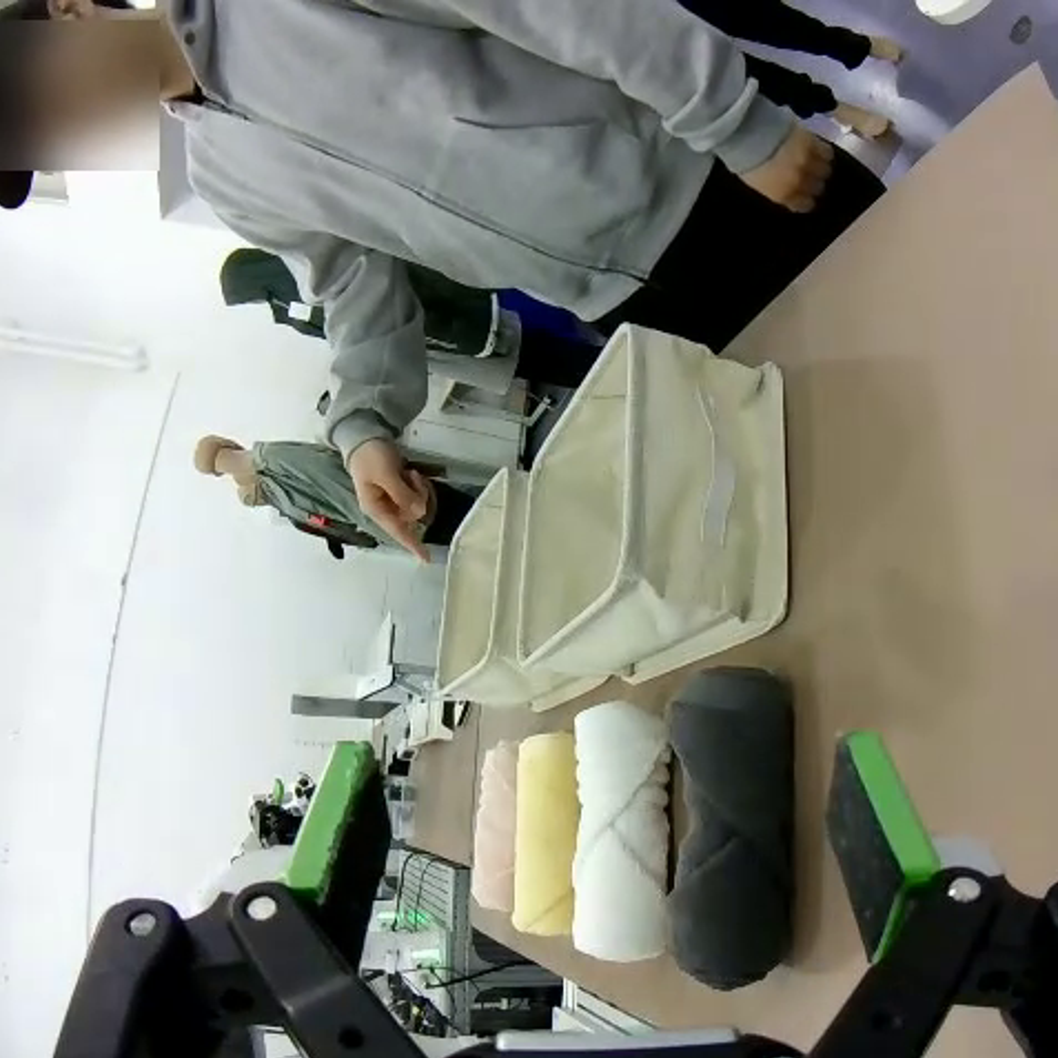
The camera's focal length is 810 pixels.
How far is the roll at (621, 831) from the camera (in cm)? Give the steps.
True span ~ 7.3 cm
Edges: (580, 831), (669, 832)
Span in the image = sqrt((669 - 580)**2 + (832 - 831)**2) = 89 px
Depth = focal length * true span / span in the image = 810 * 7.3 / 89 = 66.4 cm
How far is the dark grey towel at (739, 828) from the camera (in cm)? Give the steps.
True span ~ 6.5 cm
Edges: (690, 828), (790, 828)
Span in the image = 790 - 690 = 100 px
Depth = focal length * true span / span in the image = 810 * 6.5 / 100 = 52.6 cm
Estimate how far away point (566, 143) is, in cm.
63.1
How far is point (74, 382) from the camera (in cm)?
529.3
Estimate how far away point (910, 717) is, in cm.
43.1
